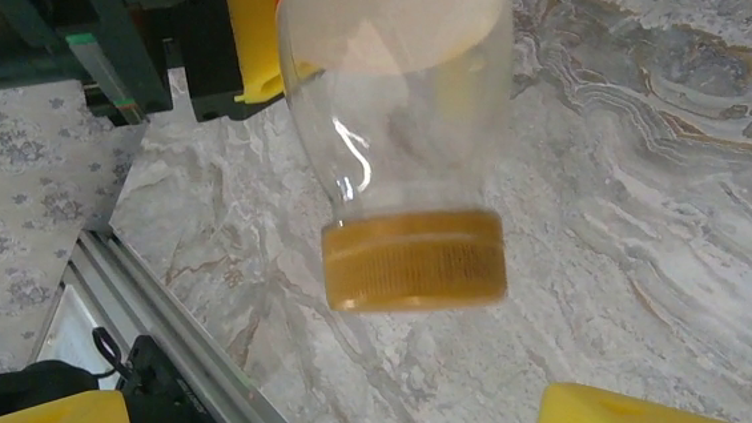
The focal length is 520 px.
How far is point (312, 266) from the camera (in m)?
0.371
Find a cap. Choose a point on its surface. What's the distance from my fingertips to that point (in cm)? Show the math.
Where the fingertips would meet: at (333, 412), depth ≈ 9.3 cm
Cap: at (415, 260), depth ≈ 9.9 cm
Forward = object depth - fingertip depth = 9.9 - 9.3 = 0.6 cm
Right of the fingertips ≈ 1.6 cm
Down from the fingertips ≈ -2.7 cm
Total distance = √(forward² + right² + down²) = √(0.6² + 1.6² + (-2.7)²) = 3.2 cm
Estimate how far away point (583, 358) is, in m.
0.244
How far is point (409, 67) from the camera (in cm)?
10.9
